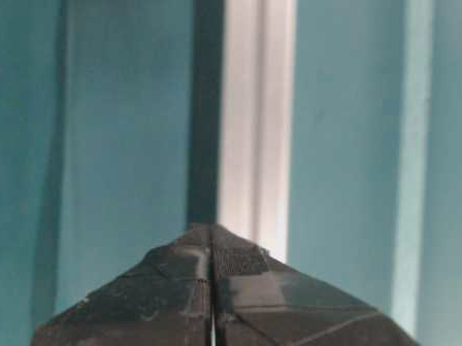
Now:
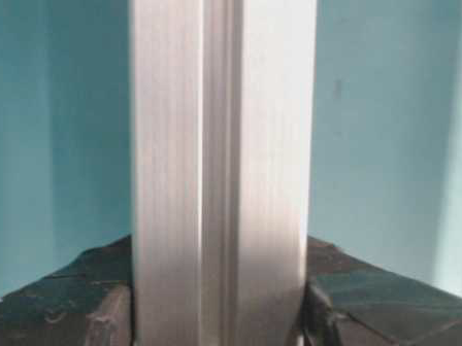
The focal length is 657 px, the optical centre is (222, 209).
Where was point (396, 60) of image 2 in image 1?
[356, 99]
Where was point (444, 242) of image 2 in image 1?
[395, 232]
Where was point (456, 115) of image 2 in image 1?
[400, 139]
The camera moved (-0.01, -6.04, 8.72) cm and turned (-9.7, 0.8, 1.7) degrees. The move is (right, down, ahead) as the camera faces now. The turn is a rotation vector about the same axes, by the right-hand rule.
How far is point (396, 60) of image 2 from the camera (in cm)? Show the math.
Match in image 1: (356, 99)
Lens distortion: small
Corrected for the turn = (356, 99) rotated by (9.7, -0.8, -1.7) degrees = (347, -23)
Shift in y = -23 - 60 = -83 px
Pixels from centre = -23 - 209 = -232 px
Depth = (focal length × move down - pixels from centre × move ahead) / shift = (657 × (-6.04) - (-232) × 8.72) / (-83) = (-3968.28 - (-2023.04)) / (-83) = -1945.24 / (-83) = 23.4 cm
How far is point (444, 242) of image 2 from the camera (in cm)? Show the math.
Match in image 1: (395, 232)
Lens distortion: small
Corrected for the turn = (395, 232) rotated by (9.7, -0.8, -1.7) degrees = (386, 115)
Shift in y = 115 - 242 = -127 px
Pixels from centre = 115 - 209 = -94 px
Depth = (focal length × move down - pixels from centre × move ahead) / shift = (657 × (-6.04) - (-94) × 8.72) / (-127) = (-3968.28 - (-819.68)) / (-127) = -3148.6 / (-127) = 24.8 cm
